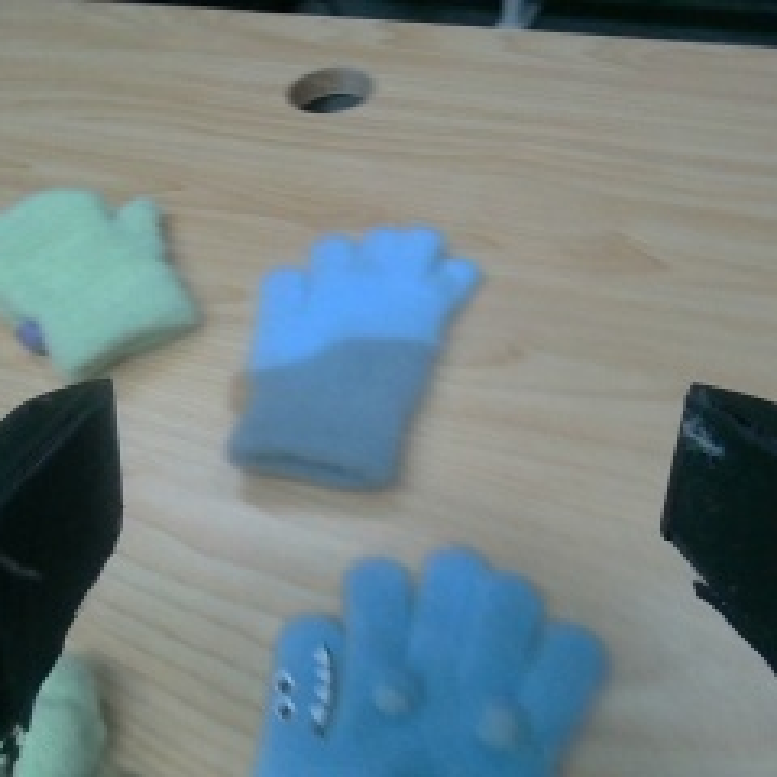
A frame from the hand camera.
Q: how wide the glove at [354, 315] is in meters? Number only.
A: 0.072
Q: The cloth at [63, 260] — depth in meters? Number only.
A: 0.303
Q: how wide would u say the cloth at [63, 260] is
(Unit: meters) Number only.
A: 0.075
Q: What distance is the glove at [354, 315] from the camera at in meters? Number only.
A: 0.278
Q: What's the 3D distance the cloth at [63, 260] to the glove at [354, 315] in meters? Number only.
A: 0.130
